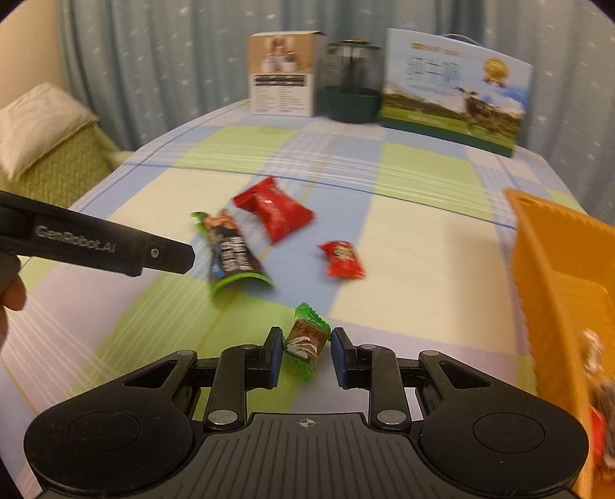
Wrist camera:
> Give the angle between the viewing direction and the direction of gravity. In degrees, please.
48 degrees
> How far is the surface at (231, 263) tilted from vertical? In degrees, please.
88 degrees
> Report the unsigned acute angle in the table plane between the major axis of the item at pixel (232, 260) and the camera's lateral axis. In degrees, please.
59 degrees
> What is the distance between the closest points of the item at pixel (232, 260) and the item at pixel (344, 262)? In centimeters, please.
4.2 cm
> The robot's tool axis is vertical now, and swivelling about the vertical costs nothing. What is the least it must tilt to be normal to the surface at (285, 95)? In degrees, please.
86 degrees
